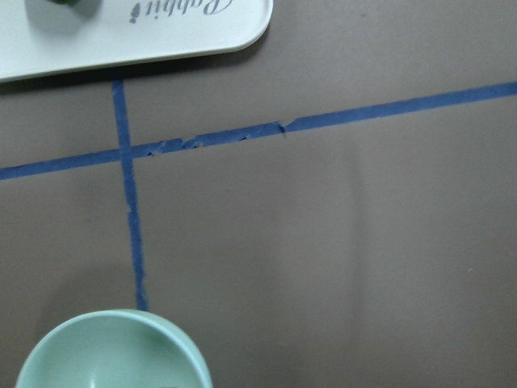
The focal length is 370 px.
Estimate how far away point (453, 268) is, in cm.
27.8
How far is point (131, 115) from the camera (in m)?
0.308
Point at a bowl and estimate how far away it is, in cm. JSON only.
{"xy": [110, 347], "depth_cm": 29.0}
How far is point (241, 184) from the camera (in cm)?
29.7
